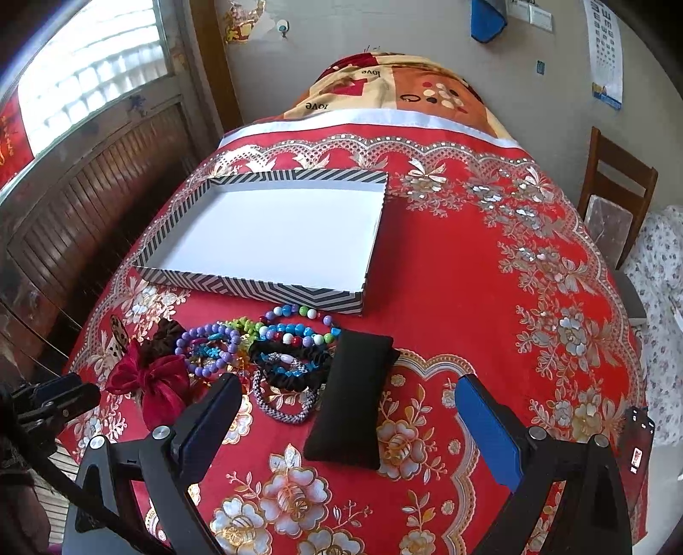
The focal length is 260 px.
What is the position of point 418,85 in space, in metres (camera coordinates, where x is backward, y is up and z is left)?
(-0.492, 0.571, -0.197)

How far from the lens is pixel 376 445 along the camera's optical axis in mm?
168

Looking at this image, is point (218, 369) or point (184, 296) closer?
point (218, 369)

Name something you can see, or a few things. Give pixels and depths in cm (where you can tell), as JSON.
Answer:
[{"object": "window", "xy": [86, 77]}, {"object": "patterned blanket", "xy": [397, 90], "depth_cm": 49.3}, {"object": "striped box", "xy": [256, 290], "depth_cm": 25.3}, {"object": "black pouch", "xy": [354, 397], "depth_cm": 18.3}, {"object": "wooden chair", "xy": [615, 192]}]

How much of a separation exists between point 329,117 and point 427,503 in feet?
2.11

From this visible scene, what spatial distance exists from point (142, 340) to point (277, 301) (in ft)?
0.63

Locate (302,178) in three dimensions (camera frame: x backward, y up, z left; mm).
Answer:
(-383, 198, 65)

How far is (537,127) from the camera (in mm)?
545

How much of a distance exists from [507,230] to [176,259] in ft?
1.59

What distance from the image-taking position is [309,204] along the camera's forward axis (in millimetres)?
367

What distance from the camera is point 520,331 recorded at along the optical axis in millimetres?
225

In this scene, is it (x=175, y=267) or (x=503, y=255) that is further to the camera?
(x=175, y=267)

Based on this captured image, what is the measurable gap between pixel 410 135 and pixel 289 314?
42.4 cm

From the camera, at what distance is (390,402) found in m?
0.20

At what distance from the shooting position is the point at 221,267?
31.2 cm

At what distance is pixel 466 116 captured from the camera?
441 millimetres

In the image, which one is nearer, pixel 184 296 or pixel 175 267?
pixel 184 296

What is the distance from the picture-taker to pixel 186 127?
0.56 metres
